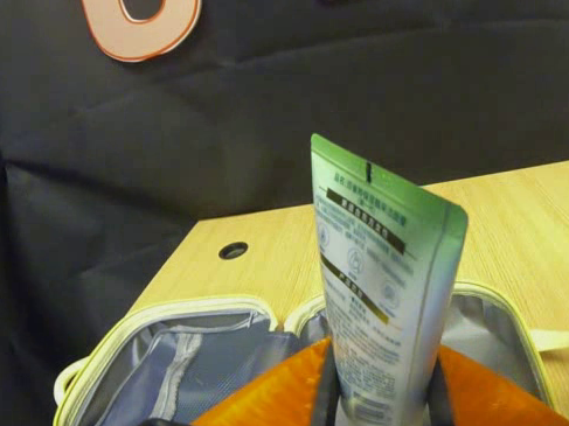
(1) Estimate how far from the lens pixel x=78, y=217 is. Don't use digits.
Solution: Seventy-six centimetres.
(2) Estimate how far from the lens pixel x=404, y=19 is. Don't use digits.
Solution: Forty-six centimetres.
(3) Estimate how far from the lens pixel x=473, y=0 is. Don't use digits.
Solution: Forty-two centimetres.
